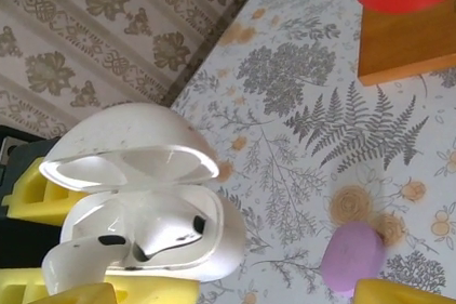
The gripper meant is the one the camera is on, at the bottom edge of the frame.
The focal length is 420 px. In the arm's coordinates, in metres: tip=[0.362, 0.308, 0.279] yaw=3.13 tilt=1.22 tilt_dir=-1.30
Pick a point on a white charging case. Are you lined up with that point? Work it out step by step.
White charging case: at (229, 243)
Where the gripper would land if it went straight down: below the image
Offset right in the image ≈ 0.001 m
Offset up in the image ≈ 0.012 m
Image right, in the arm's axes = (cos(yaw), sin(yaw)) = (cos(3.13), sin(3.13)) = (-1.000, 0.012)
Image up, in the arm's axes = (-sin(yaw), cos(yaw)) = (-0.012, -1.000)
Move = offset right * image right + offset up * image up = 0.001 * (-1.000, 0.012) + 0.012 * (-0.012, -1.000) = (-0.001, -0.012) m
New position = tip + move = (0.362, 0.308) + (-0.001, -0.012) = (0.361, 0.296) m
Length of the move = sqrt((-0.001)^2 + (-0.012)^2) = 0.012 m
Lined up (within 0.02 m)? 0.012 < 0.02, so yes
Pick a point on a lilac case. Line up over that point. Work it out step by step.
Lilac case: at (353, 258)
Where the gripper would land if it went straight down: below the image
Offset right in the image ≈ -0.059 m
Offset up in the image ≈ 0.105 m
Image right, in the arm's axes = (cos(yaw), sin(yaw)) = (cos(3.13), sin(3.13)) = (-1.000, 0.012)
Image up, in the arm's axes = (-sin(yaw), cos(yaw)) = (-0.012, -1.000)
Move = offset right * image right + offset up * image up = -0.059 * (-1.000, 0.012) + 0.105 * (-0.012, -1.000) = (0.058, -0.106) m
New position = tip + move = (0.362, 0.308) + (0.058, -0.106) = (0.420, 0.202) m
Length of the move = sqrt(0.058^2 + (-0.106)^2) = 0.121 m
Lined up already (within 0.02 m)? 0.121 >= 0.02, so no
